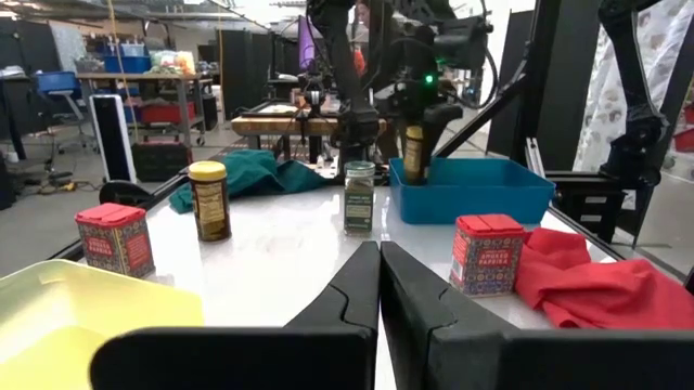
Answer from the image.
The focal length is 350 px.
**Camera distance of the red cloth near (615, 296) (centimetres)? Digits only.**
36.1

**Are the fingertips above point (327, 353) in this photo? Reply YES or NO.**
YES

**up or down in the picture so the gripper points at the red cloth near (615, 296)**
down

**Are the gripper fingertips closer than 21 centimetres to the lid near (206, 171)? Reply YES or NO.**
NO

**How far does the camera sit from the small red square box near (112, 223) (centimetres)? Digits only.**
38.1

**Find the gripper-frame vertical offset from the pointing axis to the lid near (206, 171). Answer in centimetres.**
down by 7.5

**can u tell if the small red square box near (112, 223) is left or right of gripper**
left

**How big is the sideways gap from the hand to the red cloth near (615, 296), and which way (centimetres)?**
right by 26.6

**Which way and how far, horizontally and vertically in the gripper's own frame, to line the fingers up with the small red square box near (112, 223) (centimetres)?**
left by 27.1 and down by 10.1

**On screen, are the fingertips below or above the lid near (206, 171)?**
below

